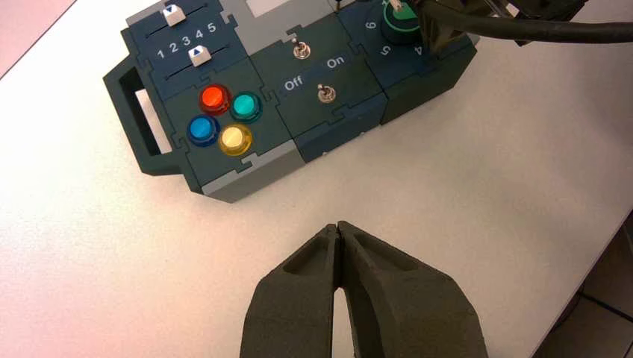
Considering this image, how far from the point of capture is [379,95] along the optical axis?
1.018ft

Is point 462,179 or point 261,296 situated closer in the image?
point 261,296

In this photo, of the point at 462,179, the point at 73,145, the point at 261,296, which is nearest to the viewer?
the point at 261,296

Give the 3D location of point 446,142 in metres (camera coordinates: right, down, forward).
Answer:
(0.156, -0.046, 0.385)

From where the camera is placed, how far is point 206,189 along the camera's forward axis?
30.6cm

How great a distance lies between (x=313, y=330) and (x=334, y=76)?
0.282 m

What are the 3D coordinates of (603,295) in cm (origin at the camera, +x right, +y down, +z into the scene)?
(36.2, 14.5, 40.4)

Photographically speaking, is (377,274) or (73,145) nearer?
(377,274)

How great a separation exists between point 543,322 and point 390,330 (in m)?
0.377

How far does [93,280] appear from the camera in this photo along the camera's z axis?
0.387 metres

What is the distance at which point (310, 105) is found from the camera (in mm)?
313

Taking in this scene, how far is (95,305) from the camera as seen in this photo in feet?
1.251

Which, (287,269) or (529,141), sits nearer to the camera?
(287,269)

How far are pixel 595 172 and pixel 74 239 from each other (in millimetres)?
626

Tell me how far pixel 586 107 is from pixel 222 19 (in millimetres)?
429

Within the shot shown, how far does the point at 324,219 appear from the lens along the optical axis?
380 mm

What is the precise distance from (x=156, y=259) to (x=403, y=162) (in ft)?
1.040

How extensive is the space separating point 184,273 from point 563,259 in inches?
17.01

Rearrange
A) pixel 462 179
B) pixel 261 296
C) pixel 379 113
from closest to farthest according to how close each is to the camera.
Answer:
pixel 261 296, pixel 379 113, pixel 462 179

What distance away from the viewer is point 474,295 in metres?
0.355

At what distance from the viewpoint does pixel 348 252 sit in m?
0.115

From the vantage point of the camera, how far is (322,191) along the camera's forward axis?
386 millimetres

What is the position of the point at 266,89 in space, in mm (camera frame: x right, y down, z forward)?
(-49, -91, 319)
